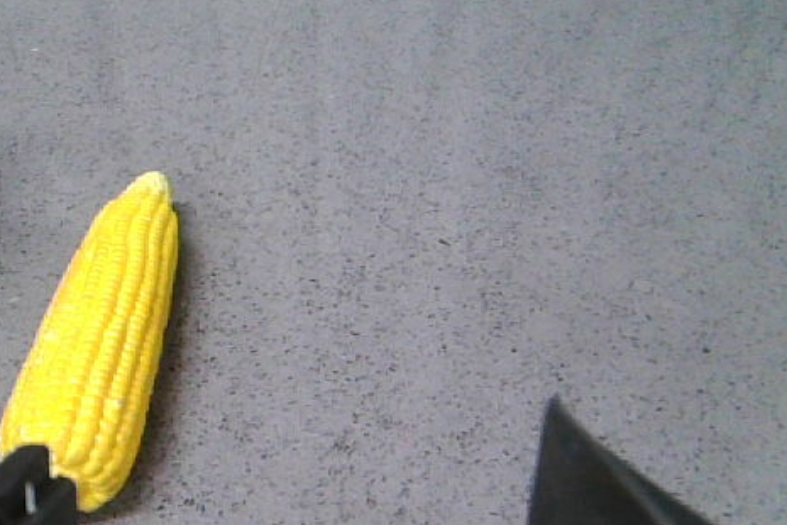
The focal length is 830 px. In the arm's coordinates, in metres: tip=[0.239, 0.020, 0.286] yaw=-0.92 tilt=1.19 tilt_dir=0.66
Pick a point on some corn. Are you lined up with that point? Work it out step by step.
Corn: at (78, 402)
Where the gripper would land if lowered straight down: below the picture
Gap right in the picture ≈ -0.082 m
Gap up in the picture ≈ 0.123 m
Picture right, in the arm's axes = (cos(yaw), sin(yaw)) = (cos(-0.92), sin(-0.92)) = (0.606, -0.796)
Picture up, in the arm's axes = (-sin(yaw), cos(yaw)) = (0.796, 0.606)
Move = gap right * picture right + gap up * picture up = -0.082 * (0.606, -0.796) + 0.123 * (0.796, 0.606) = (0.048, 0.140) m
Target = tip + move = (0.239, 0.020) + (0.048, 0.140) = (0.287, 0.160) m
Length of the move = sqrt(0.048^2 + 0.140^2) = 0.148 m
Lined up (within 0.02 m)? 0.148 >= 0.02, so no
